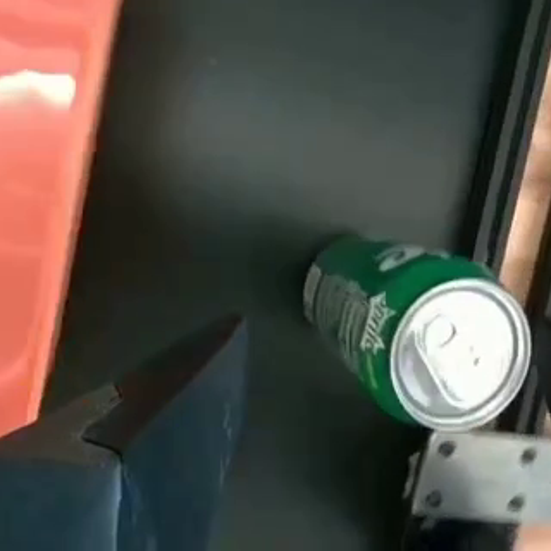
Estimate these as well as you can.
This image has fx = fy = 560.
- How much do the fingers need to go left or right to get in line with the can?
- Roughly 17mm right.
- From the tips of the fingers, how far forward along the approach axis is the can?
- I'd say 67mm.
